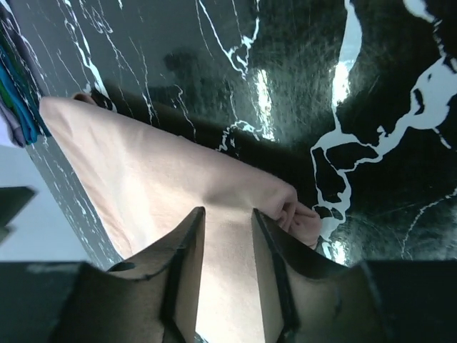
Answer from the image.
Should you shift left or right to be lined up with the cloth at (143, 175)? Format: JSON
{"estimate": "left"}
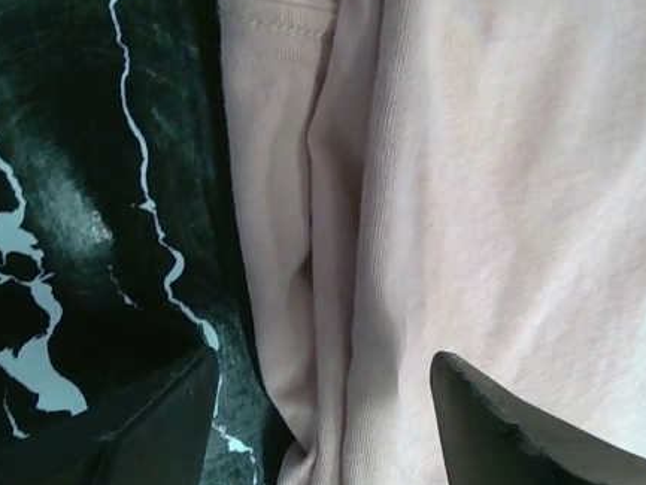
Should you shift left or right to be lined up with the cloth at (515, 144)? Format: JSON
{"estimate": "right"}
